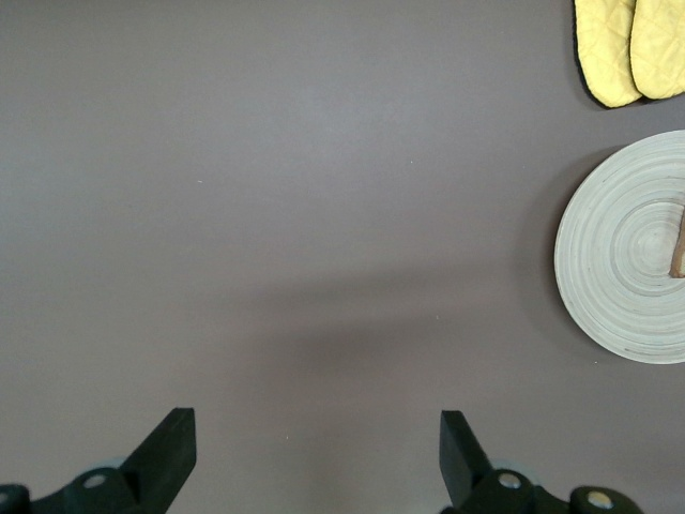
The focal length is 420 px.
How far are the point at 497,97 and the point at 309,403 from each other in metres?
0.48

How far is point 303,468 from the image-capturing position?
23.91 inches

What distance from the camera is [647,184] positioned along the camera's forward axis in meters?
0.52

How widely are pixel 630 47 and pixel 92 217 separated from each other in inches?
27.87

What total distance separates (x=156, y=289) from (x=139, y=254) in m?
0.05

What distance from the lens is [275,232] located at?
54.7 centimetres

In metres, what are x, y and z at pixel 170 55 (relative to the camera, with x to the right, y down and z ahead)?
(-0.221, -0.260, 0.518)

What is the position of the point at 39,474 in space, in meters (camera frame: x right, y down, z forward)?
(-0.456, 0.317, 0.612)

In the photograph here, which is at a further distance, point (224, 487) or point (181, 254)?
point (224, 487)

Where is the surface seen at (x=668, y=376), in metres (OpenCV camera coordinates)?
(0.454, 0.162, 0.579)

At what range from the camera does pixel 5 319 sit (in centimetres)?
57.6

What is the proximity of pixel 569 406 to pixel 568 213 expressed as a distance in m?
0.28

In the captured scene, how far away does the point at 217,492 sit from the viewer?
2.018 ft

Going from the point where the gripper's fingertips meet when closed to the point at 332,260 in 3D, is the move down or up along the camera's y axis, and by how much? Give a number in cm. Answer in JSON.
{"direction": "up", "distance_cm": 6.4}

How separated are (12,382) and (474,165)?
713 millimetres

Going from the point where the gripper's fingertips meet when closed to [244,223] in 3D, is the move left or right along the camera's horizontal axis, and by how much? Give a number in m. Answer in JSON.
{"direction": "left", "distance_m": 0.124}

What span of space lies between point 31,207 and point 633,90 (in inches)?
31.01

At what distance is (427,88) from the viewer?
0.52 metres

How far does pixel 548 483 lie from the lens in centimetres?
60.7

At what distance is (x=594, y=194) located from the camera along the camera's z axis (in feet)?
1.68

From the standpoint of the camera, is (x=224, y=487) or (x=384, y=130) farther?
(x=224, y=487)

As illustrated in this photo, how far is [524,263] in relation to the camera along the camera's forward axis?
0.56 metres

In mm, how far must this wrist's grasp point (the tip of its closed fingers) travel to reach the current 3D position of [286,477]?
520

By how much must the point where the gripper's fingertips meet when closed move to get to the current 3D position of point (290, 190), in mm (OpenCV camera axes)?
(-62, -156, 377)

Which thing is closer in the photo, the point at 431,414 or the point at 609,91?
the point at 609,91
